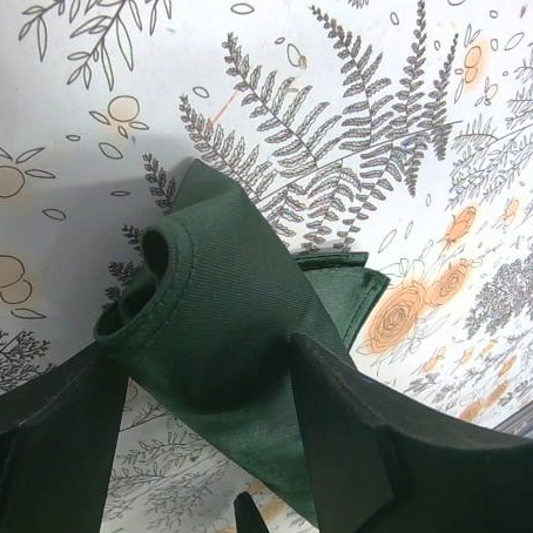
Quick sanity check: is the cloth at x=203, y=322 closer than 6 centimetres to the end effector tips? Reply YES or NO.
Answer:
YES
